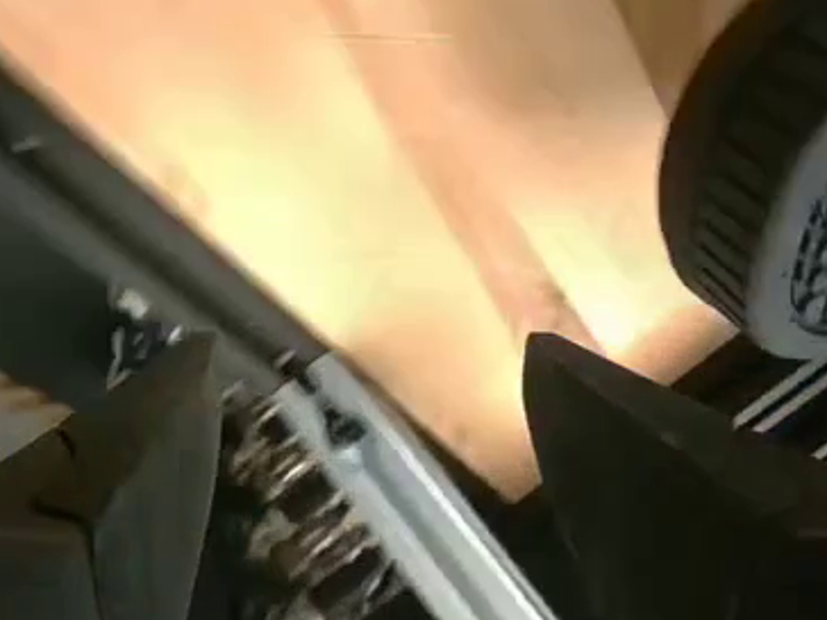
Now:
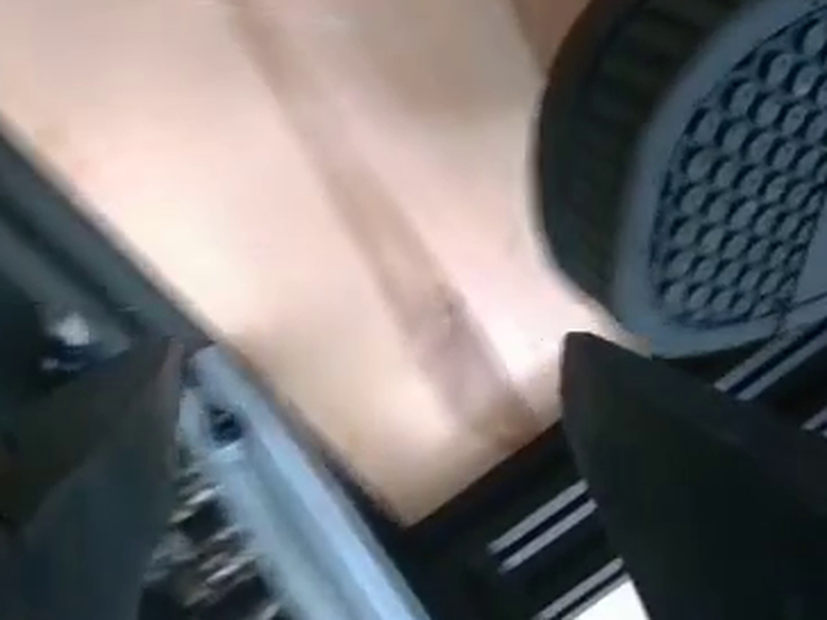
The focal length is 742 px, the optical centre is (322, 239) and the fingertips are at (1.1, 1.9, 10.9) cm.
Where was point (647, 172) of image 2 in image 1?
[797, 202]
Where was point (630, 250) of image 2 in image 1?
[773, 273]
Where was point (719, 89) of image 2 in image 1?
out of view
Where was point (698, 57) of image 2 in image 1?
out of view
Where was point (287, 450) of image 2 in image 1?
[402, 450]
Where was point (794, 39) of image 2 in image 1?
out of view
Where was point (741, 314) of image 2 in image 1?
out of view
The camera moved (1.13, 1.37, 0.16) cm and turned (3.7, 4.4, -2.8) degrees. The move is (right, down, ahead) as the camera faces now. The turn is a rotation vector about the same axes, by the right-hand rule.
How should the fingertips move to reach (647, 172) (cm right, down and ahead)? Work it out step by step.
In image 1: (797, 202)
Lens distortion: small
With the camera's turn undone = (797, 202) rotated by (-3.7, -4.4, 2.8) degrees = (720, 271)
Disparity in y = 271 − 172 = 99 px
Pixels from centre = 271 − 239 = 32 px
Depth = (focal length × move down − pixels from centre × move ahead) ÷ disparity = (742 × 1.37 − 32 × 0.16) ÷ 99 = (1016.54 − 5.12) ÷ 99 = 1011.42 ÷ 99 = 10.2 cm
Right of the camera = (x − centre x) × depth ÷ focal length = (647 − 322) × 10.2 ÷ 742 = 4.5 cm
Down from the camera = (y − centre y) × depth ÷ focal length = (172 − 239) × 10.2 ÷ 742 = -0.9 cm
Offset = (right, down, depth) − fingertips = (4.5, -0.9, 10.2) − (1.1, 1.9, 10.9) = (3.4, -2.8, -0.7) cm
Between the fingers? no
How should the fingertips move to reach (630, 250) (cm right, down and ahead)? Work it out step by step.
In image 1: (773, 273)
Lens distortion: small
With the camera's turn undone = (773, 273) rotated by (-3.7, -4.4, 2.8) degrees = (697, 339)
Disparity in y = 339 − 250 = 89 px
Pixels from centre = 339 − 239 = 100 px
Depth = (focal length × move down − pixels from centre × move ahead) ÷ disparity = (742 × 1.37 − 100 × 0.16) ÷ 89 = (1016.54 − 16) ÷ 89 = 1000.54 ÷ 89 = 11.2 cm
Right of the camera = (x − centre x) × depth ÷ focal length = (630 − 322) × 11.2 ÷ 742 = 4.6 cm
Down from the camera = (y − centre y) × depth ÷ focal length = (250 − 239) × 11.2 ÷ 742 = 0.2 cm
Offset = (right, down, depth) − fingertips = (4.6, 0.2, 11.2) − (1.1, 1.9, 10.9) = (3.5, -1.7, 0.3) cm
Between the fingers? maybe
